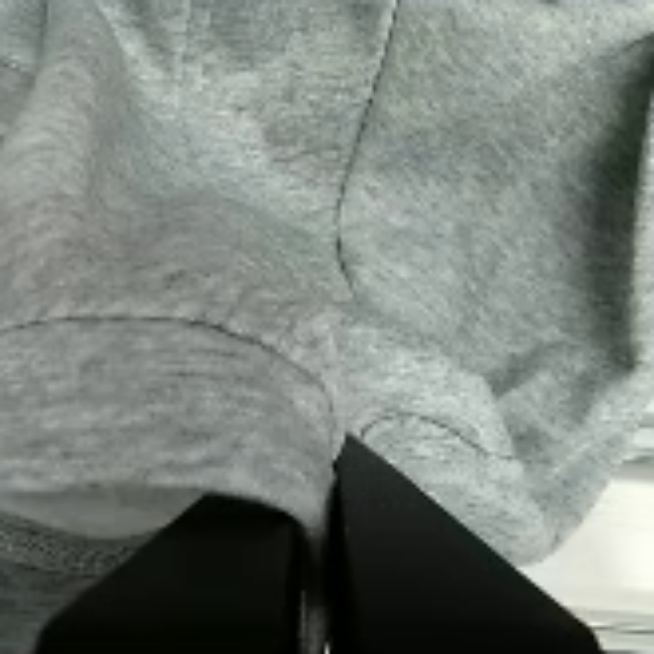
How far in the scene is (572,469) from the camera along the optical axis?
0.347 meters

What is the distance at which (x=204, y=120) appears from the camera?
30.5 cm

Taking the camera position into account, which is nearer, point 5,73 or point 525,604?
point 525,604

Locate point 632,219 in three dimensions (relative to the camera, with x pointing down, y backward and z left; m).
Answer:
(-0.037, -0.321, -0.106)

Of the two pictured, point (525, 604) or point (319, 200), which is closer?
point (525, 604)

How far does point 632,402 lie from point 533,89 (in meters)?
0.121

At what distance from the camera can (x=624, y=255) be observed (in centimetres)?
32.7

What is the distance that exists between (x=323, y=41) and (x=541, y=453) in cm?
16.9

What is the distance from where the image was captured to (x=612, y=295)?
0.333 meters

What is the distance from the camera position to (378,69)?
304 mm

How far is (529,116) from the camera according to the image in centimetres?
31.2

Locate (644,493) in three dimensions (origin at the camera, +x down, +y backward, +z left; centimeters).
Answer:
(7.3, -39.9, -13.9)

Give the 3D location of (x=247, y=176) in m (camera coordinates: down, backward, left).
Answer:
(-0.051, -0.312, 0.027)

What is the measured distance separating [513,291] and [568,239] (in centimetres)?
2.7

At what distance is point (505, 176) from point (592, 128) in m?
0.033

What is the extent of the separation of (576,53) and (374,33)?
0.213ft

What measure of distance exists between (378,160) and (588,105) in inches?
2.82

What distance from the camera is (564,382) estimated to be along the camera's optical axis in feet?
1.120

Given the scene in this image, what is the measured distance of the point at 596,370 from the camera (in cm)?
33.9

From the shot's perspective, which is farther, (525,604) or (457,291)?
(457,291)

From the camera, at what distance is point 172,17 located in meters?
0.292
